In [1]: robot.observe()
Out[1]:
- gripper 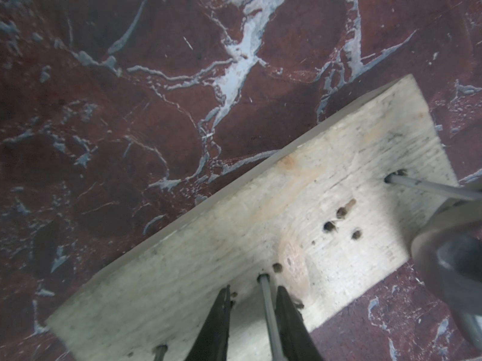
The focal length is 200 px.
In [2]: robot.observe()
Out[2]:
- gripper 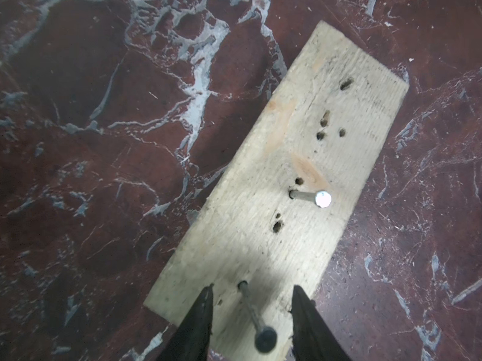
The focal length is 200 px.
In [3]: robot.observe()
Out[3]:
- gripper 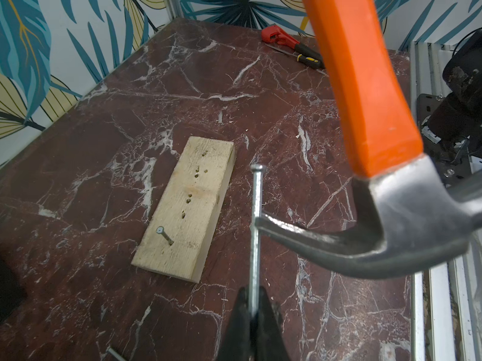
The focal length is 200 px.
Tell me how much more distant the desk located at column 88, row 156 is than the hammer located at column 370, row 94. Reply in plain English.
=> Along the optical axis, the desk located at column 88, row 156 is offset behind the hammer located at column 370, row 94 by 13.4 in.
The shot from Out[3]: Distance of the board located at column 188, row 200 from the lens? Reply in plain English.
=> From the lens, the board located at column 188, row 200 is about 11.6 in away.
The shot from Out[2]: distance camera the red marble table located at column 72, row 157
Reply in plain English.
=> The red marble table located at column 72, row 157 has a depth from the camera of 5.9 in.
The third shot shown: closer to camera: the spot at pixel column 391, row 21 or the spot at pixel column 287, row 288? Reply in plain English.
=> Between the spot at pixel column 287, row 288 and the spot at pixel column 391, row 21, the nearer to the camera turns out to be the spot at pixel column 287, row 288.
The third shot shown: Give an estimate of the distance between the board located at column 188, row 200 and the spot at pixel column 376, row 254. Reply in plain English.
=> Taking depth into account, the board located at column 188, row 200 and the spot at pixel column 376, row 254 are 10.1 in apart.
